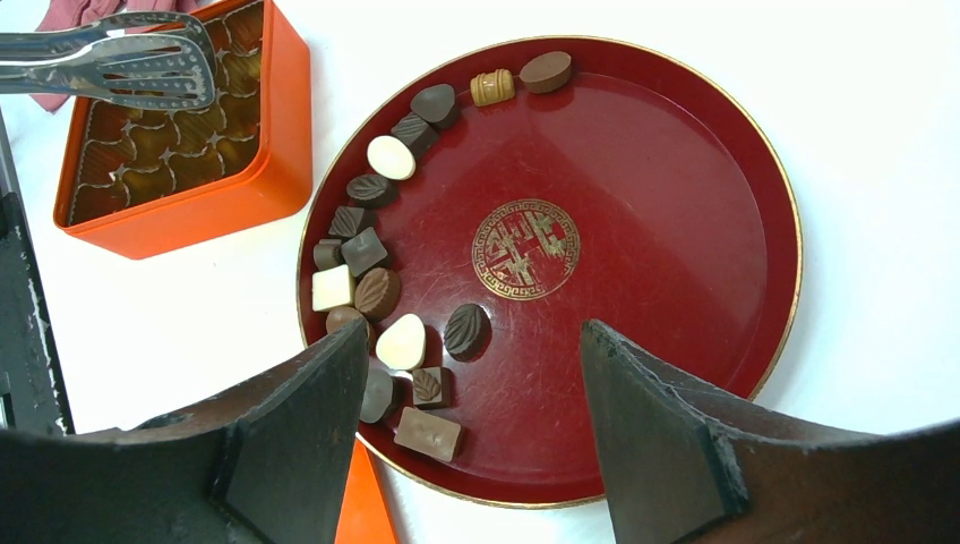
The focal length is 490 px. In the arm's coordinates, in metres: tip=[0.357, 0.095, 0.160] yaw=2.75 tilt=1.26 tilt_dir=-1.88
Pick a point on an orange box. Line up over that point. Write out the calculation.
Orange box: pixel (258, 195)
Going straight down, the gripper lands at: (533, 390)
Error right in the picture: about -0.188 m
Error up in the picture: about 0.138 m
Picture right, in the arm's axes = (cos(yaw), sin(yaw)) = (cos(2.75), sin(2.75)) = (-0.924, 0.382)
Picture up, in the arm's axes = (-sin(yaw), cos(yaw)) = (-0.382, -0.924)
Move = error right * picture right + error up * picture up = -0.188 * (-0.924, 0.382) + 0.138 * (-0.382, -0.924) = (0.121, -0.199) m
Goal = tip + move = (0.357, 0.095) + (0.121, -0.199) = (0.478, -0.104) m
Length of the move = sqrt(0.121^2 + (-0.199)^2) = 0.233 m
Lined up before the move (within 0.02 m)? 0.233 >= 0.02, so no
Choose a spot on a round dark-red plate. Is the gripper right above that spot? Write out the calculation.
Round dark-red plate: pixel (594, 204)
Going straight down, the gripper lands at: (533, 390)
Error right in the picture: about 0.043 m
Error up in the picture: about 0.115 m
Picture right, in the arm's axes = (cos(yaw), sin(yaw)) = (cos(2.75), sin(2.75)) = (-0.924, 0.382)
Picture up, in the arm's axes = (-sin(yaw), cos(yaw)) = (-0.382, -0.924)
Move = error right * picture right + error up * picture up = 0.043 * (-0.924, 0.382) + 0.115 * (-0.382, -0.924) = (-0.084, -0.090) m
Goal = tip + move = (0.357, 0.095) + (-0.084, -0.090) = (0.273, 0.005) m
Length of the move = sqrt((-0.084)^2 + (-0.090)^2) = 0.123 m
Lined up (within 0.02 m)? 0.123 >= 0.02, so no
